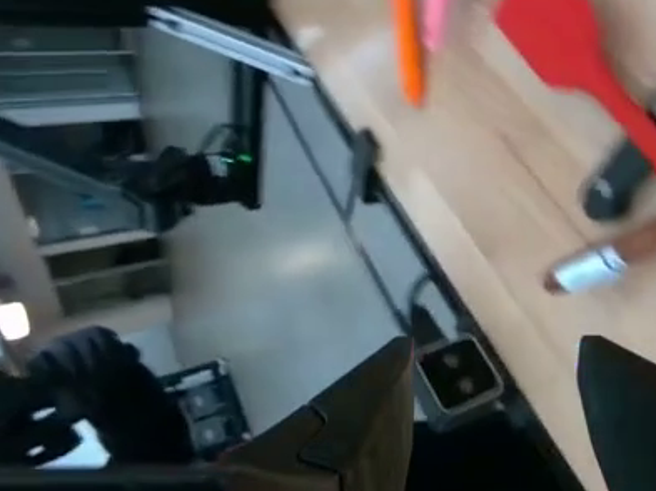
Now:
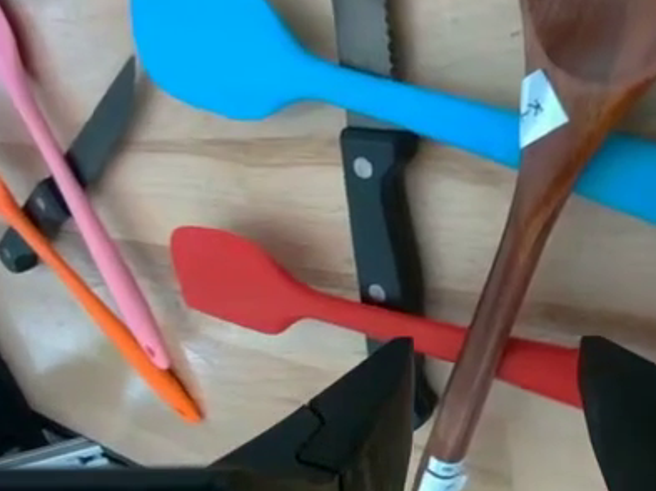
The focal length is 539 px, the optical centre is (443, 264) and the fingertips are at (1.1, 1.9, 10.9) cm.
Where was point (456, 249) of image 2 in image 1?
out of view
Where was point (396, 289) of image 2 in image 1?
out of view
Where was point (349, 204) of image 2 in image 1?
out of view
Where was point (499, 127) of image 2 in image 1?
out of view
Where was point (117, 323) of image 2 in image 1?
out of view
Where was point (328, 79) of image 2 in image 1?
out of view
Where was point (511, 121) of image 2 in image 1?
out of view
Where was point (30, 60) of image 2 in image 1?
out of view
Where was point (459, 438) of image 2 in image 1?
[642, 246]
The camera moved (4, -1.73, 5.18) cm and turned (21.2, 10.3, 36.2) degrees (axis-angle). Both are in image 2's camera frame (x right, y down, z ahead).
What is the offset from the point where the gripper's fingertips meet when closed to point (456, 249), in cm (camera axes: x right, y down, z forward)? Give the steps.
Same point in image 1: out of view, so can't triangulate
Depth by eye ≈ 15.7 cm
Right of the camera = (x - centre x) * depth / focal length = (456 - 443) * 15.7 / 539 = 0.4 cm
Down from the camera = (y - centre y) * depth / focal length = (249 - 264) * 15.7 / 539 = -0.4 cm
Offset = (right, down, depth) - fingertips = (0.4, -0.4, 15.7) - (1.1, 1.9, 10.9) = (-0.7, -2.3, 4.8) cm
Is that point where the fingertips would close? no
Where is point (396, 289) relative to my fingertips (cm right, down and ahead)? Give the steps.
Same point in image 1: out of view, so can't triangulate
Depth by eye ≈ 16.1 cm
Right of the camera = (x - centre x) * depth / focal length = (396 - 443) * 16.1 / 539 = -1.4 cm
Down from the camera = (y - centre y) * depth / focal length = (289 - 264) * 16.1 / 539 = 0.7 cm
Offset = (right, down, depth) - fingertips = (-1.4, 0.7, 16.1) - (1.1, 1.9, 10.9) = (-2.5, -1.2, 5.2) cm
Is that point where the fingertips would close? no
